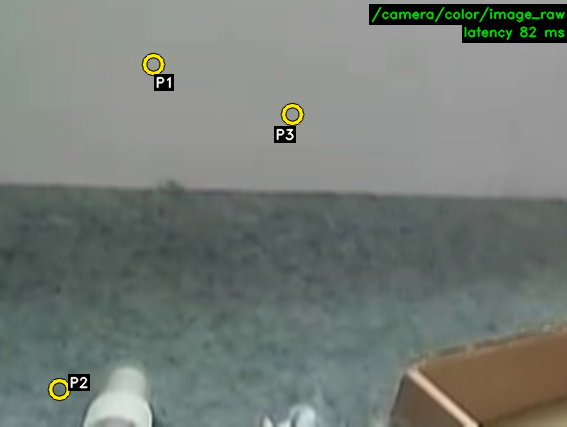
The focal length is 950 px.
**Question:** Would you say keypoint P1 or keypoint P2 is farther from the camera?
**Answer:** keypoint P1

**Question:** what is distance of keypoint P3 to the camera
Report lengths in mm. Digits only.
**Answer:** 528

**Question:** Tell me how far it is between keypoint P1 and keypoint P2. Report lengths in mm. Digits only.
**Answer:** 192

